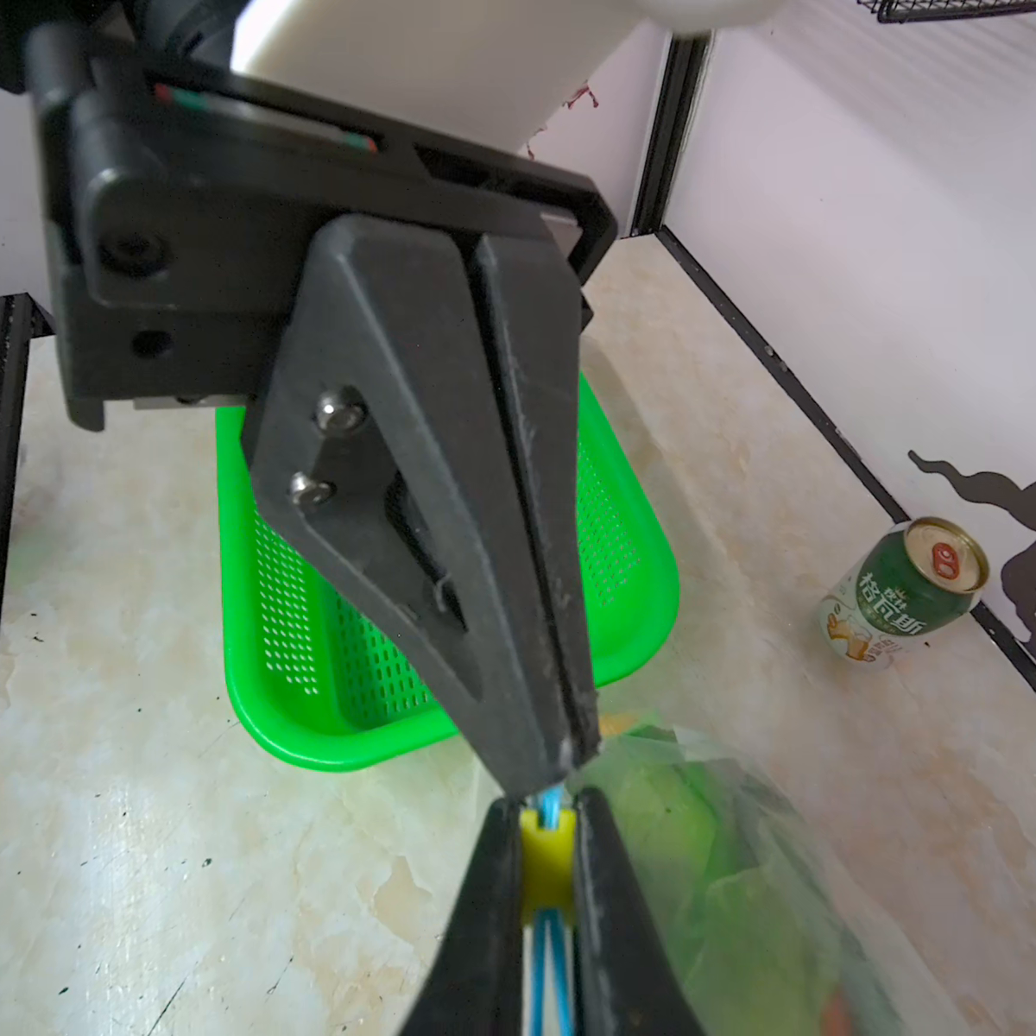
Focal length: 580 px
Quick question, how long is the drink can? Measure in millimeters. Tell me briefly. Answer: Estimated 117 millimetres.
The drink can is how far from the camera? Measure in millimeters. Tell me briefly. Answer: I'd say 369 millimetres.
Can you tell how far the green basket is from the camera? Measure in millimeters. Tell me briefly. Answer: Close to 385 millimetres.
